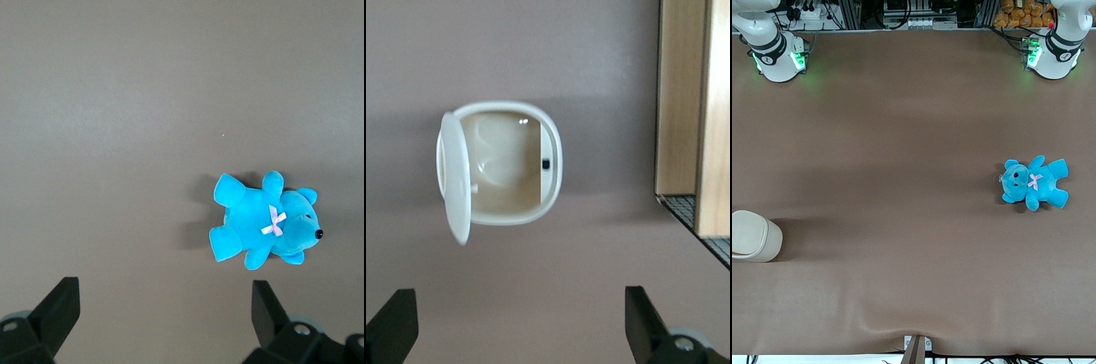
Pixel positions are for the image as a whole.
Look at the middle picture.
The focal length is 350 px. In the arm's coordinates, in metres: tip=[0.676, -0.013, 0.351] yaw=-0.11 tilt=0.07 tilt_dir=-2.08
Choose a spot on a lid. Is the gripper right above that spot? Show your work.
Lid: at (455, 178)
Spot straight below the gripper: (544, 171)
Gap right in the picture ≈ -0.083 m
Gap up in the picture ≈ 0.005 m
Picture right, in the arm's axes = (cos(yaw), sin(yaw)) = (cos(-0.11), sin(-0.11)) = (0.994, -0.110)
Picture up, in the arm's axes = (-sin(yaw), cos(yaw)) = (0.110, 0.994)
Move = gap right · picture right + gap up · picture up = -0.083 · (0.994, -0.110) + 0.005 · (0.110, 0.994) = (-0.082, 0.014) m
New position = tip + move = (0.676, -0.013) + (-0.082, 0.014) = (0.594, 0.001) m
Distance to move = √((-0.082)² + 0.014²) = 0.083 m
Lined up (within 0.02 m)? 0.083 ≥ 0.02, so no
